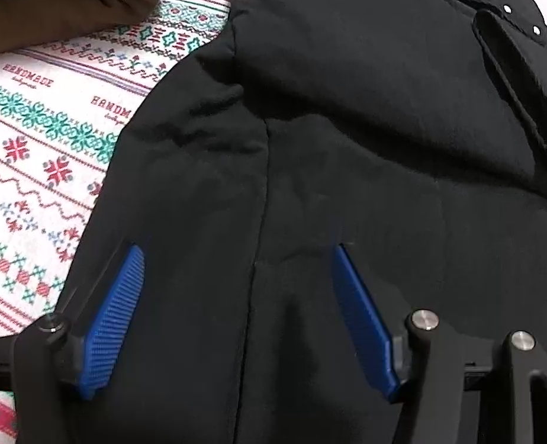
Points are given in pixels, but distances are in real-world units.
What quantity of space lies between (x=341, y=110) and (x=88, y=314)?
0.155 metres

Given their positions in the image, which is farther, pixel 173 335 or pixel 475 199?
pixel 475 199

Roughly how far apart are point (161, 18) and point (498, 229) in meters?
0.270

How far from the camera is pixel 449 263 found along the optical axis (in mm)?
186

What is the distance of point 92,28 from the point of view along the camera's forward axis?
19.3cm

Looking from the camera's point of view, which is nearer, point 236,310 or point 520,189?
point 236,310

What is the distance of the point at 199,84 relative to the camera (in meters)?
0.159

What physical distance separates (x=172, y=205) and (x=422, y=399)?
12.1cm

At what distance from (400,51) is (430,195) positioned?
89mm

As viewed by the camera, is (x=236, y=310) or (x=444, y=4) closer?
(x=236, y=310)

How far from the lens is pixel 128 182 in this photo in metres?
0.139

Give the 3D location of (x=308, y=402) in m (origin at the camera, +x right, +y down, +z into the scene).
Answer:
(0.016, 0.076, 0.139)

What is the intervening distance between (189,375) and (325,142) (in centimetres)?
12.8

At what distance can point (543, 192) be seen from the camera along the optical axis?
22.7cm

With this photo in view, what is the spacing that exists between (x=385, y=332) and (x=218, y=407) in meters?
0.083

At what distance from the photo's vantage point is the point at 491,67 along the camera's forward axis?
0.247 meters

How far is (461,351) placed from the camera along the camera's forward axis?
0.072 metres

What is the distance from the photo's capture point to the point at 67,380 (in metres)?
0.062

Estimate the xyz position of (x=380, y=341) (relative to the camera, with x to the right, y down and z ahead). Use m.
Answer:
(0.025, 0.028, 0.080)

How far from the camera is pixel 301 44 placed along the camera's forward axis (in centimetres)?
17.3

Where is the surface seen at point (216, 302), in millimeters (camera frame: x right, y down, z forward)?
(-23, 34, 146)
